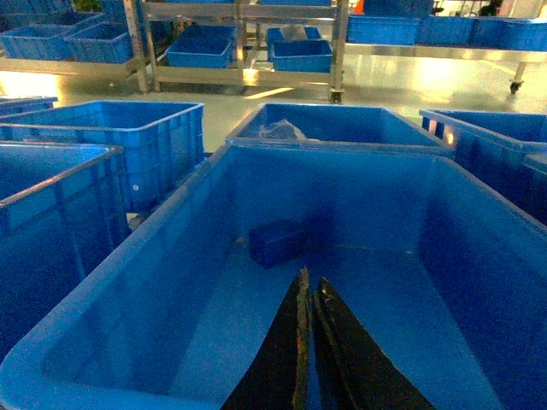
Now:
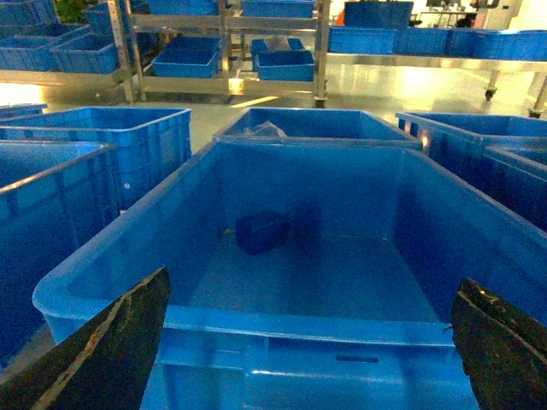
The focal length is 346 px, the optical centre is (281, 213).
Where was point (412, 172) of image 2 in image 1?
[443, 184]
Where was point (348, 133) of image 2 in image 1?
[368, 131]
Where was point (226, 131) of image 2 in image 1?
[240, 132]
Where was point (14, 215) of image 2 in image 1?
[5, 235]
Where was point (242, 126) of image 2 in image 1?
[257, 124]
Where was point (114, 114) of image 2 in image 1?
[124, 108]
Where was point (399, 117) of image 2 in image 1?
[423, 115]
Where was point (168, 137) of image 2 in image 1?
[180, 135]
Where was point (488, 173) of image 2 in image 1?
[527, 184]
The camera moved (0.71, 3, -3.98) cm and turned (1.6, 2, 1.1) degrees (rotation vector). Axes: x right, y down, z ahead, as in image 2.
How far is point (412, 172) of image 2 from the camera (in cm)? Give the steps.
Same point in image 1: (443, 184)
Lens distortion: small
Without the rotation = (443, 184) rotated by (-1.6, -2, -1.1) degrees = (428, 191)
Parallax in y = 191 - 172 = 19 px
Pixels from centre = 191 - 213 = -22 px
Depth = (focal length * move down - pixels from centre * move ahead) / parallax = (346 * 3 - (-22) * (-3.98)) / 19 = (1038 - 87.56) / 19 = 950.44 / 19 = 50.0 cm
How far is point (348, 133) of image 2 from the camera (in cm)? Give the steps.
Same point in image 1: (368, 131)
Lens distortion: small
Without the rotation = (368, 131) rotated by (-1.6, -2, -1.1) degrees = (353, 140)
Parallax in y = 140 - 133 = 7 px, too small to triangulate
Estimated depth: about 99.0 cm
